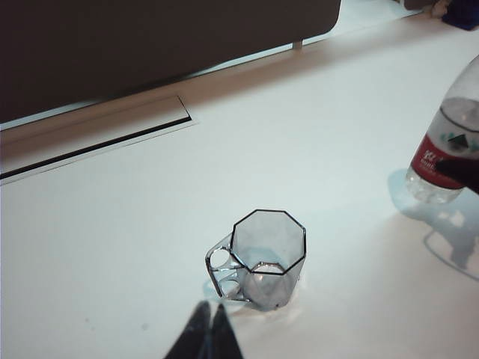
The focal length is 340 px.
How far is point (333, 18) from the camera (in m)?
0.79
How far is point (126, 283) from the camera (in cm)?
43.8
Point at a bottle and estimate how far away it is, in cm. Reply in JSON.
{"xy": [451, 137], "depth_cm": 36.5}
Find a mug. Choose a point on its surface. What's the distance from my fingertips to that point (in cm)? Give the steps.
Where the fingertips would meet: at (212, 316), depth ≈ 9.5 cm
Mug: at (265, 244), depth ≈ 42.4 cm
Forward = object depth - fingertip depth = 42.4 - 9.5 = 32.9 cm
Right of the fingertips ≈ 3.3 cm
Down from the fingertips ≈ 4.3 cm
Straight-line distance = sqrt(forward^2 + right^2 + down^2) = sqrt(32.9^2 + 3.3^2 + 4.3^2) = 33.3 cm
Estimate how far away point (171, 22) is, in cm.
63.0
